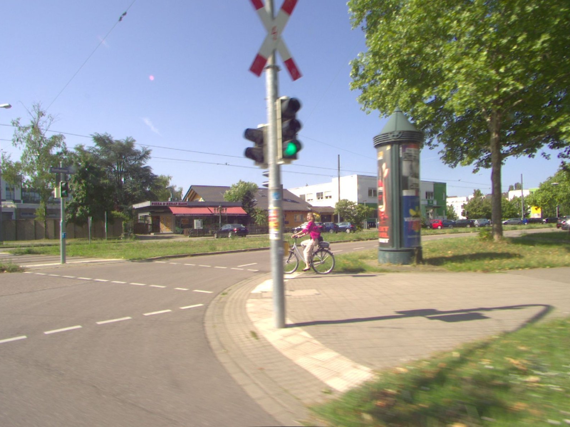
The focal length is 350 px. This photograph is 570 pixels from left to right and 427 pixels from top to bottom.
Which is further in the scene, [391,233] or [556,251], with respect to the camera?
[556,251]

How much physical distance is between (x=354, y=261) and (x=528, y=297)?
5.98 meters

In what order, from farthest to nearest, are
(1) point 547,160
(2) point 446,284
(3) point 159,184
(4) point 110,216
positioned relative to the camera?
1. (3) point 159,184
2. (4) point 110,216
3. (1) point 547,160
4. (2) point 446,284

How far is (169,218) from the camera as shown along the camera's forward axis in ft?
146

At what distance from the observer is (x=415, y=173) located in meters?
11.9

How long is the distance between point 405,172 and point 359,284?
4848 mm

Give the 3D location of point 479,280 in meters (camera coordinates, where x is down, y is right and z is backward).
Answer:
(1.72, 5.20, -9.27)

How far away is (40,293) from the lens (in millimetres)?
7857

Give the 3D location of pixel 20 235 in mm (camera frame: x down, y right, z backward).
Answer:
(2349, -30031, -39986)

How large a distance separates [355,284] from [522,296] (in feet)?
11.5

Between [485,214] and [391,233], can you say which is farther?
[485,214]

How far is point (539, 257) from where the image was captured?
1277 centimetres

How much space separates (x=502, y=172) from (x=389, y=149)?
7.98 meters

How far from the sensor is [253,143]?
5266mm

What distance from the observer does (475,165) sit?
81.1 feet

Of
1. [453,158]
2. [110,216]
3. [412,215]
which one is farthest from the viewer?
[110,216]

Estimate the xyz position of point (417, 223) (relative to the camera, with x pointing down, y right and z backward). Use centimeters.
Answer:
(34, 453, -1187)

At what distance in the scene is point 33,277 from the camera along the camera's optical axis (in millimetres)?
9933

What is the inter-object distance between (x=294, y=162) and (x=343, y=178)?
61.4 m

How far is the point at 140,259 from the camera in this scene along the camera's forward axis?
13.9 m

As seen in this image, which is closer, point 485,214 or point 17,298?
point 17,298

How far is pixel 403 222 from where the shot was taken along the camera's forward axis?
11.7 metres

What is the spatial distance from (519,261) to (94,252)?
1853cm
